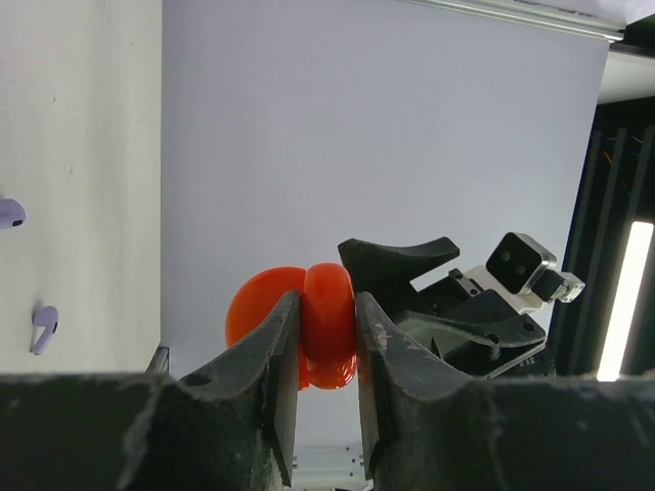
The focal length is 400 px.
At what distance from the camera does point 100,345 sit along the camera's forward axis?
40.8cm

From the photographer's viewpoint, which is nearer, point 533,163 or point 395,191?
point 395,191

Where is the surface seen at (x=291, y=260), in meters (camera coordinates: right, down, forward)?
(-0.087, 0.032, 0.814)

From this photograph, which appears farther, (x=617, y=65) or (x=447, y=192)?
(x=617, y=65)

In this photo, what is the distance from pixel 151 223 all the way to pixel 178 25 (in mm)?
353

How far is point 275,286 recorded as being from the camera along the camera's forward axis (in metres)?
0.16

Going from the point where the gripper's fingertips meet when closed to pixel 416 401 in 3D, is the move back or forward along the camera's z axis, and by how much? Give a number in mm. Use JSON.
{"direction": "back", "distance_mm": 97}

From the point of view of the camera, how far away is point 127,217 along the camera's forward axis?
1.600 ft

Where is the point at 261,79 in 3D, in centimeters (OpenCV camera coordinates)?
(-13.4, -30.5, 73.3)

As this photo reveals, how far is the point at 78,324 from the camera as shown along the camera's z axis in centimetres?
34.7

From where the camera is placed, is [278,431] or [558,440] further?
[278,431]

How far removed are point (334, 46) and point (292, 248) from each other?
1.296 feet

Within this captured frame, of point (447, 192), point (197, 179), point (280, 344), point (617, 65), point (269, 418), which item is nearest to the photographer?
point (269, 418)

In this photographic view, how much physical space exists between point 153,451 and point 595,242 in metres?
2.60

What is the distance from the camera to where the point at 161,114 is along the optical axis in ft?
2.33

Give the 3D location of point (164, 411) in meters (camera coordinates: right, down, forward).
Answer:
(-0.014, 0.014, 0.033)

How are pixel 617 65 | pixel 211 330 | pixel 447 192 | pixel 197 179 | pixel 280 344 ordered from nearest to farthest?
pixel 280 344 → pixel 197 179 → pixel 211 330 → pixel 447 192 → pixel 617 65

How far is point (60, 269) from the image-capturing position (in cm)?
30.8

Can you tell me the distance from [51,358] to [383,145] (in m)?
0.66

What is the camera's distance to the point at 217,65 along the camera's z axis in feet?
2.34

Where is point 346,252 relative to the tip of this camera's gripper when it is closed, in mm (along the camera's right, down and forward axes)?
(11, -14, 136)

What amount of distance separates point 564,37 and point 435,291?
0.81 m

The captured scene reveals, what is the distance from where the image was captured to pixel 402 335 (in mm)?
101

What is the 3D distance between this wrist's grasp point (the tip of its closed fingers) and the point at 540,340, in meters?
0.20

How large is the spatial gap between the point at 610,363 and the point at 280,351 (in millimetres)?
2406

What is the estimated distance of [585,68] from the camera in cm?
87.5

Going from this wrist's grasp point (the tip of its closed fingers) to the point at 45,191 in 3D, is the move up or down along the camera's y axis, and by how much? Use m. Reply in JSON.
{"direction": "up", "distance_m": 0.057}
